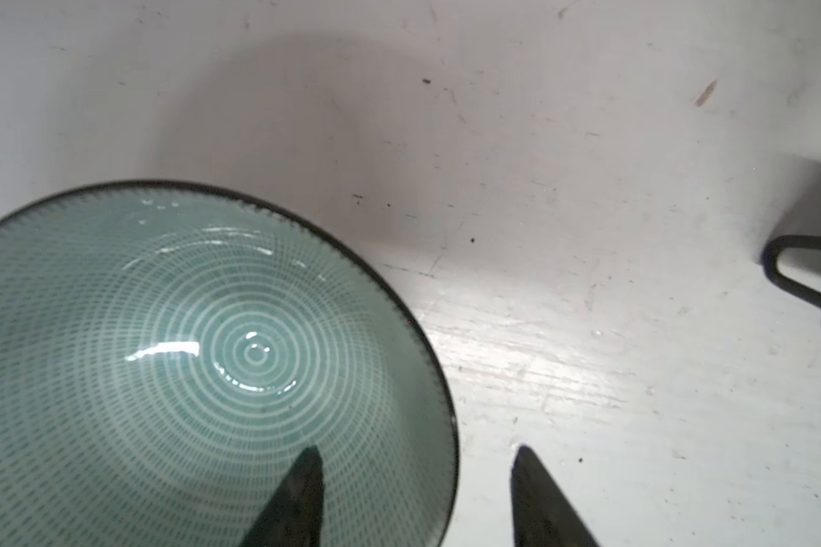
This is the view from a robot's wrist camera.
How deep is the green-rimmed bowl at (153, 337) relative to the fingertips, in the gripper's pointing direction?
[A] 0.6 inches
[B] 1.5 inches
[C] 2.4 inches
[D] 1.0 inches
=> B
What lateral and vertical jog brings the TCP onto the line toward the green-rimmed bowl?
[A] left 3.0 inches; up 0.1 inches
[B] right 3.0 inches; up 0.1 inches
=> A
